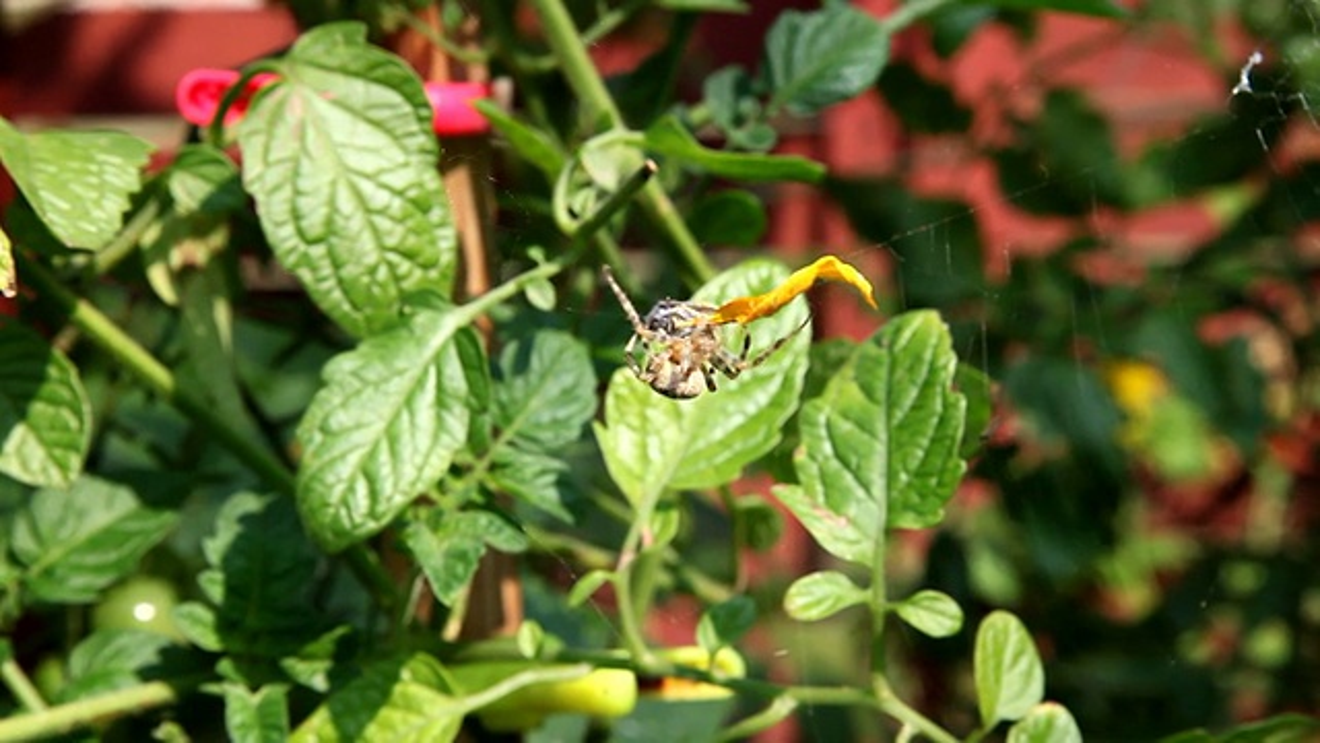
the spot at pixel (161,244) distance from viewpoint = 25.9 inches.
d(the pink plant clip at pixel (219,81), the spot at pixel (141,263)) = 1.7 inches.
distant one of the yellowing leaf at pixel (793,292), the pink plant clip at pixel (219,81) = The pink plant clip.
the garden spider at pixel (683,345) distance to camera = 21.9 inches.
distance the yellowing leaf at pixel (793,292) to the green leaf at pixel (351,176) = 4.2 inches.
the green leaf at pixel (351,176) camera range = 23.2 inches.
